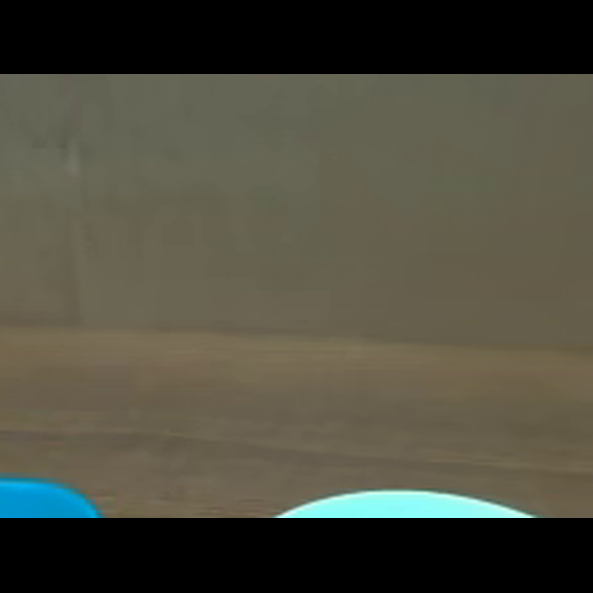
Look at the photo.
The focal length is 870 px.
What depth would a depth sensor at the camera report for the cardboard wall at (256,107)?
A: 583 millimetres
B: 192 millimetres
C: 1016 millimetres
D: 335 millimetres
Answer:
A
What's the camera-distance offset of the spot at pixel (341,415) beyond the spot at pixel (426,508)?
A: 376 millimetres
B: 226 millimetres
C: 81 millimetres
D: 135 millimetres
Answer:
D
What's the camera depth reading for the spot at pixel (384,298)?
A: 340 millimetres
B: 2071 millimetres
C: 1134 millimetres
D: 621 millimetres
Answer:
D
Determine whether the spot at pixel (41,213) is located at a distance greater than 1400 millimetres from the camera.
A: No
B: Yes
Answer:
A
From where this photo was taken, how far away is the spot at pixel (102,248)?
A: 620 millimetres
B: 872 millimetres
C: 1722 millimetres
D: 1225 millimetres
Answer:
A
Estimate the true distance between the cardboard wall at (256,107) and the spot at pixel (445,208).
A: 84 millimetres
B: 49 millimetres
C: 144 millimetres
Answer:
C
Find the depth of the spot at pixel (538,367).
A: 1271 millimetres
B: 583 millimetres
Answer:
B
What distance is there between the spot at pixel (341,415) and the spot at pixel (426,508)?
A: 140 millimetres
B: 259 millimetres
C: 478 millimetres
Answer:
A
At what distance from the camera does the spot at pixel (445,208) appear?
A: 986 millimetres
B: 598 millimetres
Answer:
B
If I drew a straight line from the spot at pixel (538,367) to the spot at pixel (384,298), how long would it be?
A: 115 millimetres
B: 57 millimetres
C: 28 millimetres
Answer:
A
